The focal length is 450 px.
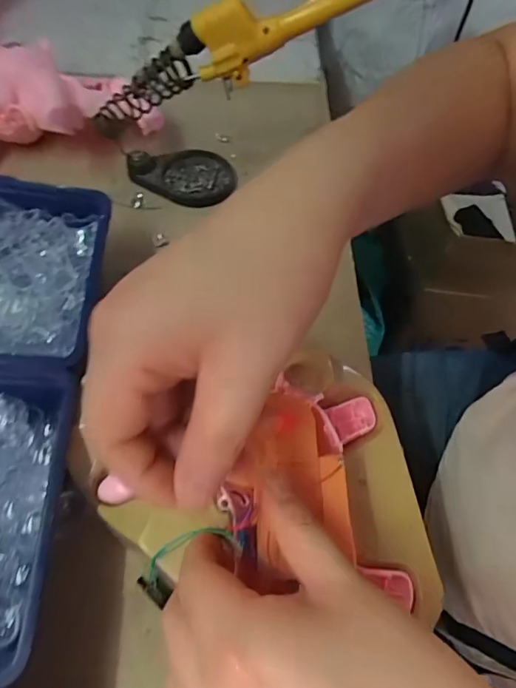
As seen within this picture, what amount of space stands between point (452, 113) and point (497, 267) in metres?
0.56

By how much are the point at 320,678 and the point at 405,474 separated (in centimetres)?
14.2

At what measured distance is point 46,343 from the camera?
27.9 centimetres

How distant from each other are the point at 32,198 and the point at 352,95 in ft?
2.30

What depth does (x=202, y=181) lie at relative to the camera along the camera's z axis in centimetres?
40.5

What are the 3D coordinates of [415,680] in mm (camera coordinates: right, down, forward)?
(44, 94, 125)

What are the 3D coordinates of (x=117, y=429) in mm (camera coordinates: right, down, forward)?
(-43, 26, 136)

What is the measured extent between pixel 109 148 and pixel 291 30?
0.18 meters

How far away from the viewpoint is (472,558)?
274 millimetres

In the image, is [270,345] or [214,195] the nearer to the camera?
[270,345]

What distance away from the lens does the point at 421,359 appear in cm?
42.7

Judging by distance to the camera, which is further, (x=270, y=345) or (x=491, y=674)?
(x=491, y=674)

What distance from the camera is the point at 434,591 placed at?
0.22 m

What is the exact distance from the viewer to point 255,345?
138 millimetres

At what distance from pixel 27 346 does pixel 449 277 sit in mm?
668

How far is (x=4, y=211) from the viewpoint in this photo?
30.8 cm

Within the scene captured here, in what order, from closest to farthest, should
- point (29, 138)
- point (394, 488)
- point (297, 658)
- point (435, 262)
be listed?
point (297, 658)
point (394, 488)
point (29, 138)
point (435, 262)

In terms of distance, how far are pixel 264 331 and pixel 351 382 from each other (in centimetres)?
14.9

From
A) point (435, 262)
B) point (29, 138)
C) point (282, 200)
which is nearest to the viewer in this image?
point (282, 200)

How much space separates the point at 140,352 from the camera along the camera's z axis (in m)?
0.13

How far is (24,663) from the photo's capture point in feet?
0.60

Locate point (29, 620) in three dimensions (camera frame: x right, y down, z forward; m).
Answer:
(-0.097, 0.117, 0.189)

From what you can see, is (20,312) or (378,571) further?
(20,312)
